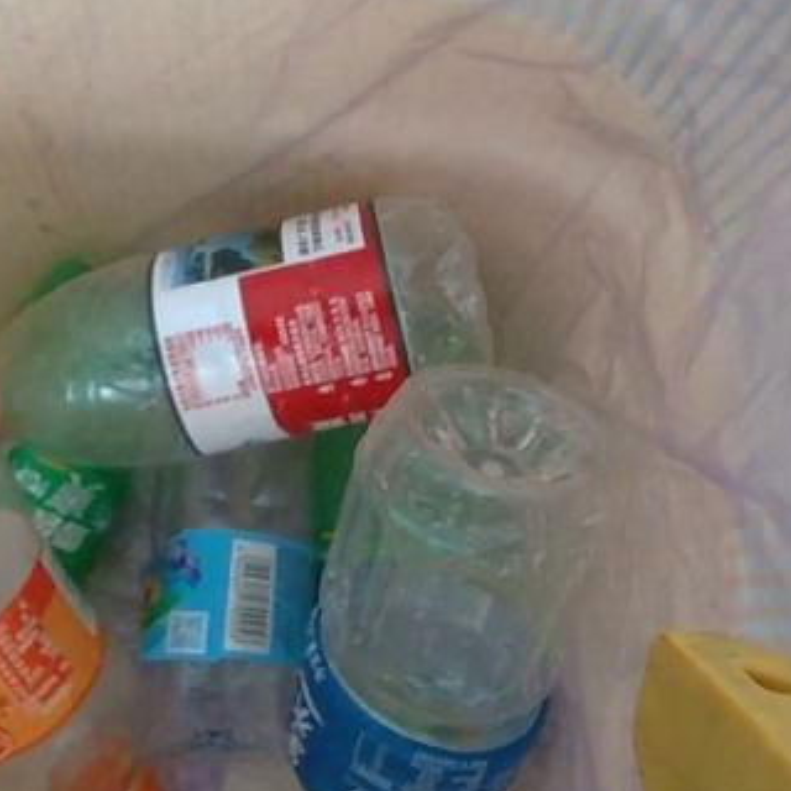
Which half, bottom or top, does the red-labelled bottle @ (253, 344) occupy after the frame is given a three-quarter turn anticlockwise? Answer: top
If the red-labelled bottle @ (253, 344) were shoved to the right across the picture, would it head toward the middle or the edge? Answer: the middle
